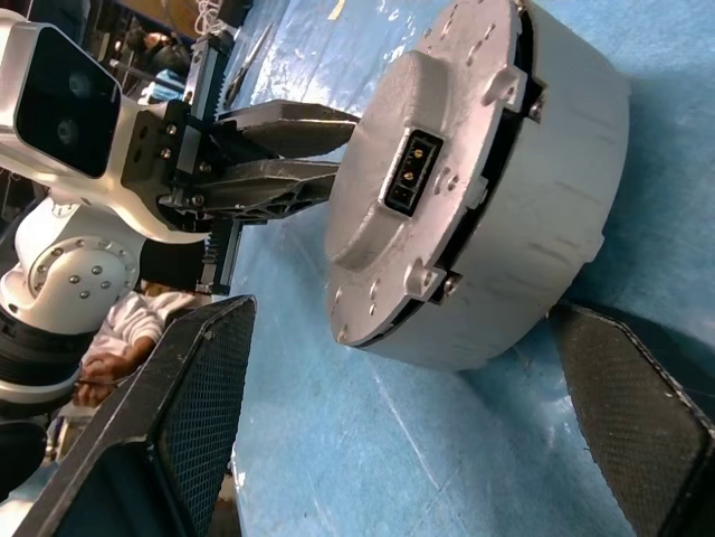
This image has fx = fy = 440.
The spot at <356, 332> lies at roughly 0.099 meters from the camera.
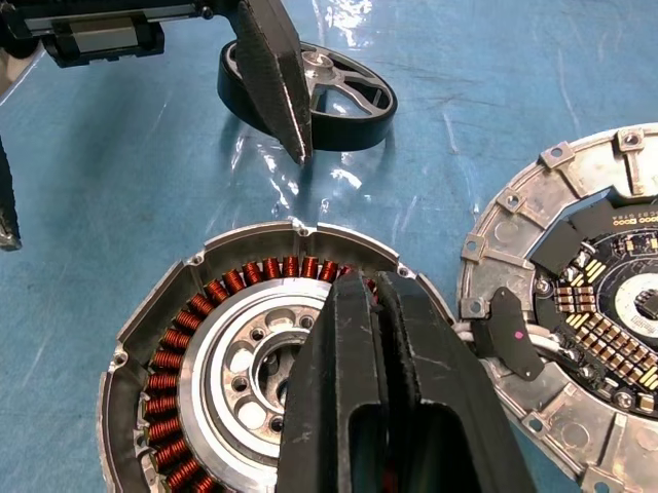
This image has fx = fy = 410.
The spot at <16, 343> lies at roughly 0.138 meters from the camera.
